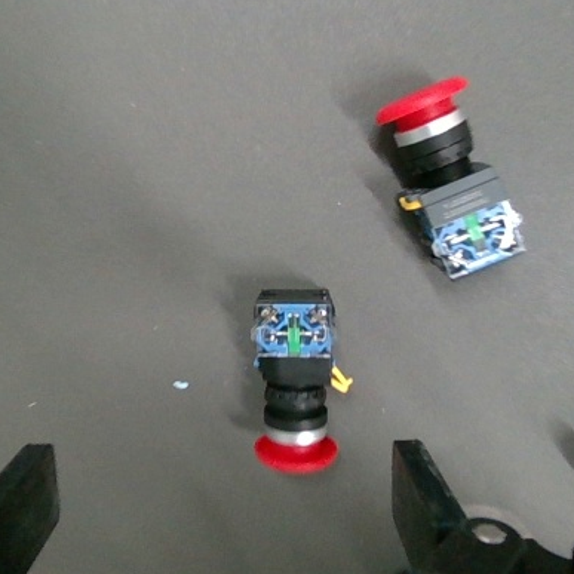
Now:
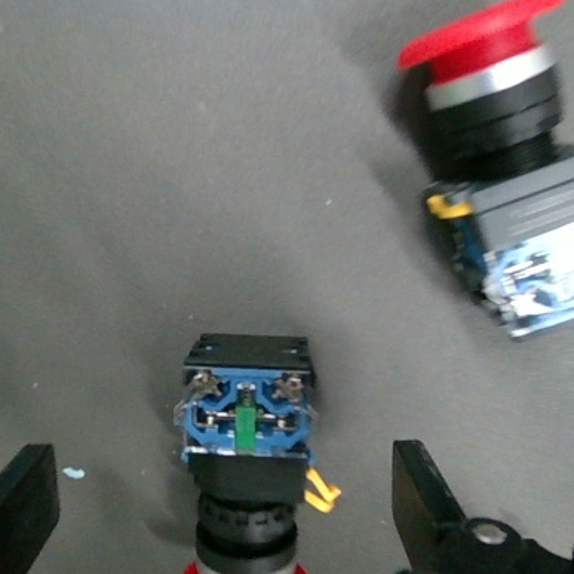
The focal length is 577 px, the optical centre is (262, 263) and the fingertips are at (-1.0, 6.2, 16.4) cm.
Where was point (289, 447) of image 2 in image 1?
[320, 351]
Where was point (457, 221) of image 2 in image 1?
[416, 212]
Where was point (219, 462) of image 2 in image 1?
[279, 362]
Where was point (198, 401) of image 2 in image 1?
[264, 325]
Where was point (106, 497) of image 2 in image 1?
[202, 400]
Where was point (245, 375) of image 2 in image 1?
[293, 308]
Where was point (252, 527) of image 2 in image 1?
[300, 401]
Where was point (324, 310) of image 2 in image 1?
[338, 271]
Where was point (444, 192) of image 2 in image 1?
[406, 195]
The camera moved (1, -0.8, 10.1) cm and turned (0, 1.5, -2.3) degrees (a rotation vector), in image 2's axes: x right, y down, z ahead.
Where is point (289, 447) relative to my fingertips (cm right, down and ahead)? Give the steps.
Match in image 1: (320, 351)
Lens distortion: small
With the camera's turn undone = (320, 351) rotated by (0, -1.5, 2.3) degrees = (301, 353)
Shift in y = 353 - 447 = -94 px
Pixels from centre = 353 - 263 = 90 px
Depth = (focal length * move down - pixels from centre * move ahead) / shift = (577 * (-0.8) - 90 * 10.1) / (-94) = (-461.6 - 909) / (-94) = -1370.6 / (-94) = 14.6 cm
Right of the camera = (x - centre x) * depth / focal length = (289 - 262) * 14.6 / 577 = 0.7 cm
Down from the camera = (y - centre y) * depth / focal length = (447 - 263) * 14.6 / 577 = 4.7 cm
Offset = (right, down, depth) - fingertips = (0.7, 4.7, 14.6) - (-1.0, 6.2, 16.4) = (1.7, -1.5, -1.8) cm
Would closing now pinch that exact spot? maybe
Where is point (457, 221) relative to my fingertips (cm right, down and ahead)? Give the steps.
Match in image 1: (416, 212)
Lens distortion: small
With the camera's turn undone = (416, 212) rotated by (0, -1.5, 2.3) degrees = (402, 218)
Shift in x = 402 - 457 = -55 px
Pixels from centre = 402 - 262 = 140 px
Depth = (focal length * move right - pixels from centre * move ahead) / shift = (577 * 1 - 140 * 10.1) / (-55) = (577 - 1414) / (-55) = -837 / (-55) = 15.2 cm
Right of the camera = (x - centre x) * depth / focal length = (457 - 262) * 15.2 / 577 = 5.1 cm
Down from the camera = (y - centre y) * depth / focal length = (221 - 263) * 15.2 / 577 = -1.1 cm
Offset = (right, down, depth) - fingertips = (5.1, -1.1, 15.2) - (-1.0, 6.2, 16.4) = (6.1, -7.3, -1.2) cm
Would closing now pinch that exact spot? no
